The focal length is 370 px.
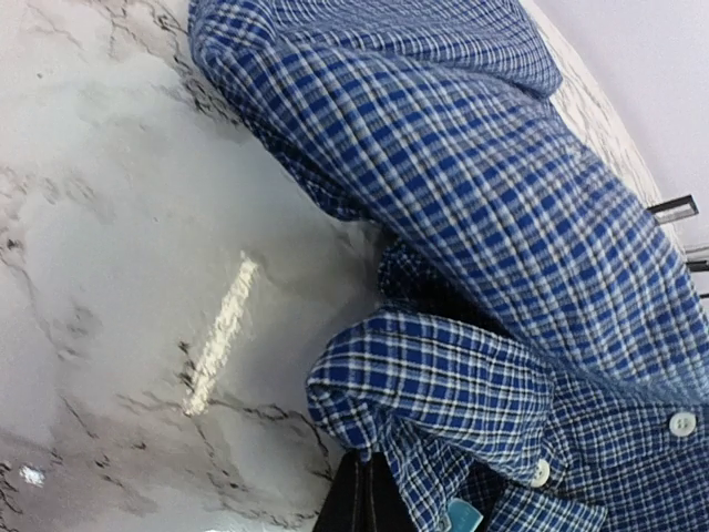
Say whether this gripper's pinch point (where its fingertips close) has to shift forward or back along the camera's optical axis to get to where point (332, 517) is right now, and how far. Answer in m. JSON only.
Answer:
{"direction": "back", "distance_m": 0.030}

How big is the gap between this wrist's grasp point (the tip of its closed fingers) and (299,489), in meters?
0.041

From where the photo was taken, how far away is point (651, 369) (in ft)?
0.289

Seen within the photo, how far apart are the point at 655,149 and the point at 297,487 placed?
0.711 m

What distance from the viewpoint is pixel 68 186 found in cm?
9.0

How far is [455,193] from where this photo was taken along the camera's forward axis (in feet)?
0.309

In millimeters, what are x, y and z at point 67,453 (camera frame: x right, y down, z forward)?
(-88, 54, 78)

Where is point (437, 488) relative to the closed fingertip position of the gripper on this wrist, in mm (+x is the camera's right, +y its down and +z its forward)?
(26, 25, 26)

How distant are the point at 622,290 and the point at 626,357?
2.1 centimetres

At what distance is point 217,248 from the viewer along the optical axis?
115mm

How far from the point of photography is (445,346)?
0.095 m

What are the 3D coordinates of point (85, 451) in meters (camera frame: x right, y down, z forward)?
(-0.082, 0.053, 0.081)

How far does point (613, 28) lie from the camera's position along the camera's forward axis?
0.346 meters

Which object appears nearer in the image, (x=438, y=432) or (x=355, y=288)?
(x=438, y=432)

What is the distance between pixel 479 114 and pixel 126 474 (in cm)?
15.2

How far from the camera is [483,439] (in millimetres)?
98

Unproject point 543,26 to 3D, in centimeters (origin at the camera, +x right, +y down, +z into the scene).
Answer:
(21.0, -28.6, 33.3)

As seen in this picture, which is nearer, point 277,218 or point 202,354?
point 202,354

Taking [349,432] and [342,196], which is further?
[342,196]

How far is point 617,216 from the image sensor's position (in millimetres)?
90

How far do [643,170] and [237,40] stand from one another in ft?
2.057

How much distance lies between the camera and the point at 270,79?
0.101 m

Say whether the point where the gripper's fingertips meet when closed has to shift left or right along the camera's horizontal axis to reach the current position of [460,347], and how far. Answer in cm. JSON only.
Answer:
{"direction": "right", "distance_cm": 2.5}

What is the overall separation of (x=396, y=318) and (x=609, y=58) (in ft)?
1.810

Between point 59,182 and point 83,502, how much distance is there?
0.326ft
